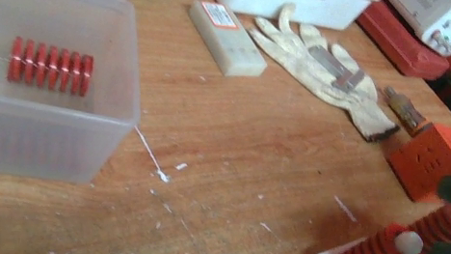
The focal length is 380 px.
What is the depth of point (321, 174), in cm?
34.6
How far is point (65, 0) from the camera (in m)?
0.237
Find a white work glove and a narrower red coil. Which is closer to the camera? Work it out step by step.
White work glove: pixel (281, 44), depth ~ 45.3 cm
Narrower red coil: pixel (42, 64), depth ~ 24.1 cm
Depths: 24.1 < 45.3
Answer: narrower red coil
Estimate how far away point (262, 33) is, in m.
0.466
